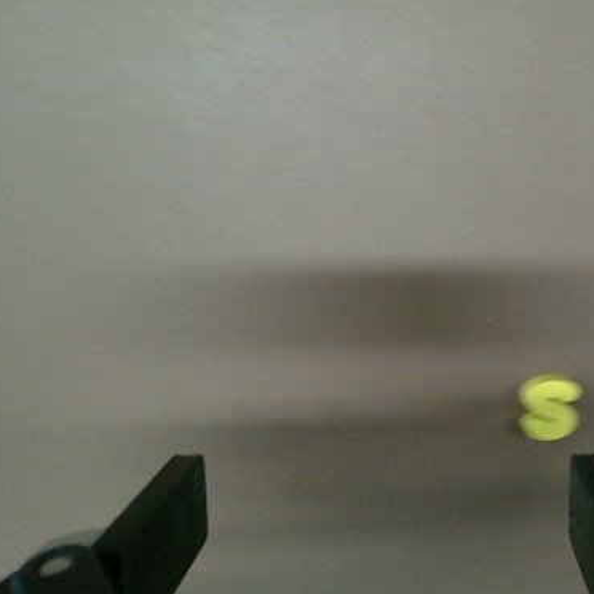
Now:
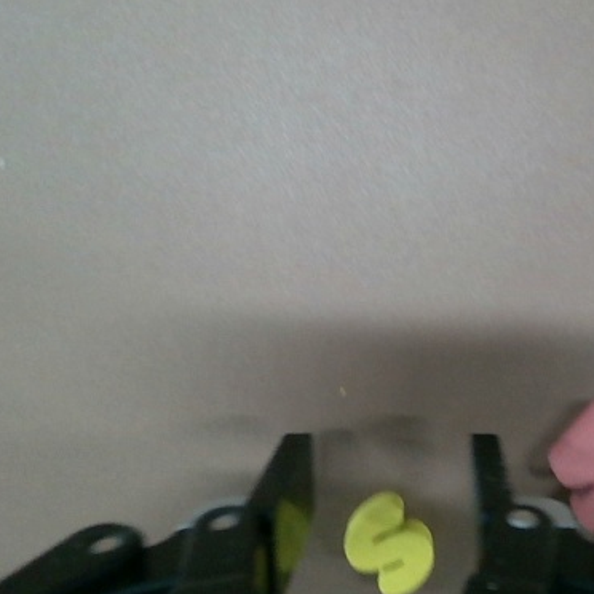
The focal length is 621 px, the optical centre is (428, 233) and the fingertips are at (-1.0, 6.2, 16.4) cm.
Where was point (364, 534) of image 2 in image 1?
[527, 402]
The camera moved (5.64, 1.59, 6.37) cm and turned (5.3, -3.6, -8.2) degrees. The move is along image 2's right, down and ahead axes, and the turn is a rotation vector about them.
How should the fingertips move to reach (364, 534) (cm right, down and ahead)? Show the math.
In image 1: (527, 402)
Lens distortion: small
Without the rotation = (527, 402) rotated by (-5.3, 3.6, 8.2) degrees = (541, 484)
Parallax in x = 541 - 364 = 177 px
Pixels from centre = 541 - 428 = 113 px
Depth = (focal length × move right - pixels from centre × move ahead) / parallax = (621 × 5.64 - 113 × 6.37) / 177 = (3502.44 - 719.81) / 177 = 2782.63 / 177 = 15.7 cm
Right of the camera = (x - centre x) × depth / focal length = (364 - 428) × 15.7 / 621 = -1.6 cm
Down from the camera = (y - centre y) × depth / focal length = (534 - 233) × 15.7 / 621 = 7.6 cm
From the fingertips = (right, down, depth) - fingertips = (-1.6, 7.6, 15.7) - (-1.0, 6.2, 16.4) = (-0.6, 1.4, -0.7) cm
Between the fingers? maybe
